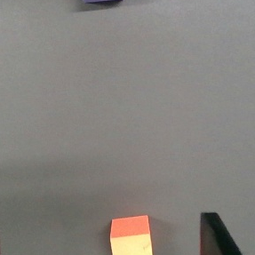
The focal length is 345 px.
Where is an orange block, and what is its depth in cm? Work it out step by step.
Location: (132, 244)
Edge pixels: (110, 247), (151, 243)
Apparent size = sqrt((151 - 110)^2 + (247 - 243)^2) = 41 px
Physical size: about 6.2 cm
Depth = focal length * physical size / apparent size = 345 * 6.2 / 41 = 52.2 cm
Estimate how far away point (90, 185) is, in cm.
56.6
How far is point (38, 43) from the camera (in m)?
0.535
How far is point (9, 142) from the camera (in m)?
0.561
